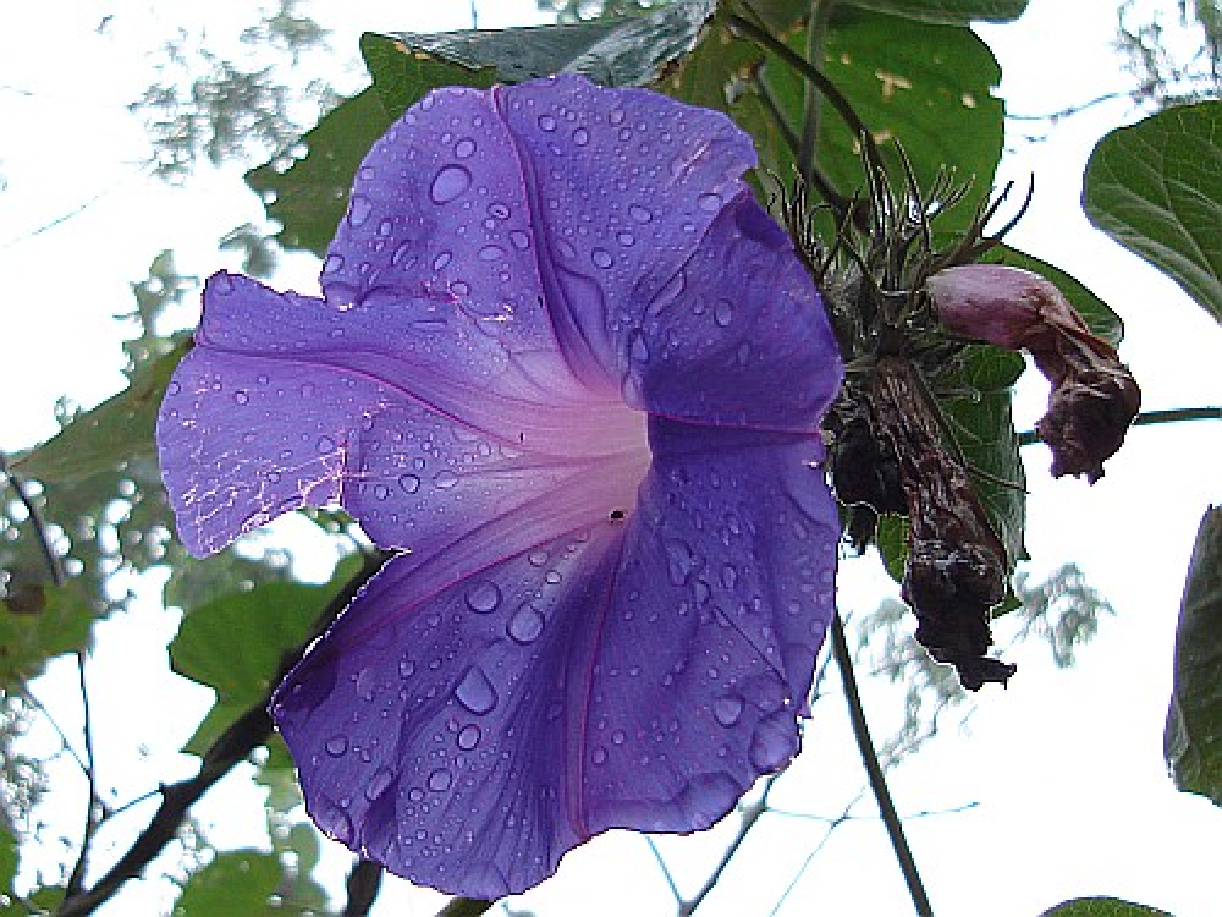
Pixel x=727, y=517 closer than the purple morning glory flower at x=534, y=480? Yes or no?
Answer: yes
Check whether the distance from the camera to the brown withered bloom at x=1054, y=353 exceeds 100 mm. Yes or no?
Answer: yes
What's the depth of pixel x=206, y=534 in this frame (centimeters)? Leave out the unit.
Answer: 25.1
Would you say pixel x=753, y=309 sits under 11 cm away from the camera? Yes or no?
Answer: no
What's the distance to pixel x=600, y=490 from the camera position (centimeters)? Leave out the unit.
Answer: 24.2
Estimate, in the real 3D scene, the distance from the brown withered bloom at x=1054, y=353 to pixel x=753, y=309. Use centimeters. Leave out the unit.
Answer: 3.9
